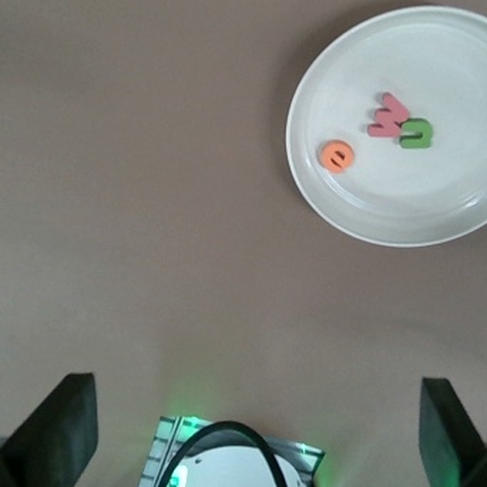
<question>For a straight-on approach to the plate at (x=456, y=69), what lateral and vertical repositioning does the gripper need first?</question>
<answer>Right 12.9 centimeters, then up 11.9 centimeters.</answer>
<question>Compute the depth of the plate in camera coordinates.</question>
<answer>40.7 centimeters.</answer>
